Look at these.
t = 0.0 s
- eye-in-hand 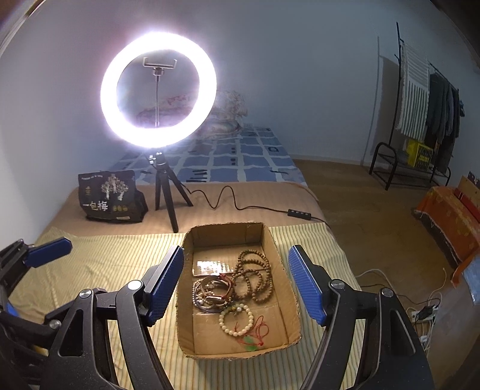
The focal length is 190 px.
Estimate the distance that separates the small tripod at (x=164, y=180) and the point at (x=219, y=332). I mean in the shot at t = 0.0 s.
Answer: about 353 mm
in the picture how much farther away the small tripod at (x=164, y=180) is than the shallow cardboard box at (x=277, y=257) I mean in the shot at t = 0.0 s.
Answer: about 111 mm
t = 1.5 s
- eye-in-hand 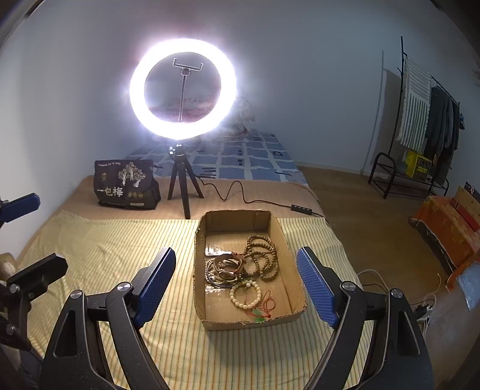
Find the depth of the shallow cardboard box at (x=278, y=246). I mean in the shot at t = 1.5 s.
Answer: about 383 mm
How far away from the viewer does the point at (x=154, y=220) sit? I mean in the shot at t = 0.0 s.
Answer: about 488 mm
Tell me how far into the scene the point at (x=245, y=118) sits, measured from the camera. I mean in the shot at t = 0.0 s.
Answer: about 1527 mm
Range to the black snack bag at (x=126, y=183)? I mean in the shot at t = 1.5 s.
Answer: about 489 mm
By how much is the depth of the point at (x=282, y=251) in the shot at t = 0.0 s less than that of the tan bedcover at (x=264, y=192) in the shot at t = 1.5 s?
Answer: 252 mm
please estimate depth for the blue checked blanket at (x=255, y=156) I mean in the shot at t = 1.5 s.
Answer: about 1004 mm
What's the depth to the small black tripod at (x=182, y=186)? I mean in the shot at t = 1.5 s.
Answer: about 488 mm
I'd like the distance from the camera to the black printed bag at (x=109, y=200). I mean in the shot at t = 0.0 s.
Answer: about 441 mm
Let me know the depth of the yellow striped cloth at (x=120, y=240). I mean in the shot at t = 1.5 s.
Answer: about 397 mm
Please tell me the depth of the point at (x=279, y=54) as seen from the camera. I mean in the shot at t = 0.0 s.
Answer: about 1178 mm
